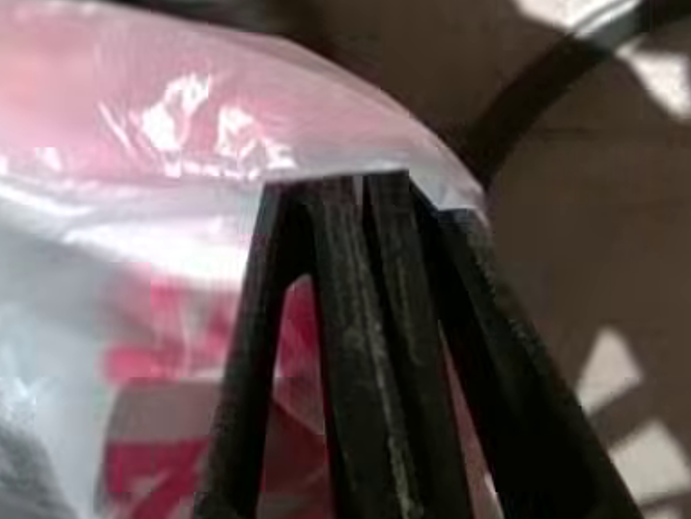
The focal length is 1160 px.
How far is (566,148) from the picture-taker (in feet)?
1.229

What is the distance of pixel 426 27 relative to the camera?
0.378m

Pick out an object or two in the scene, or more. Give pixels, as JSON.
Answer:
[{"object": "pink hem", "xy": [194, 110]}]

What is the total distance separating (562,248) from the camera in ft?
1.253

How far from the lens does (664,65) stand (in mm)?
360

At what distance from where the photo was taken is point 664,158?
14.44 inches
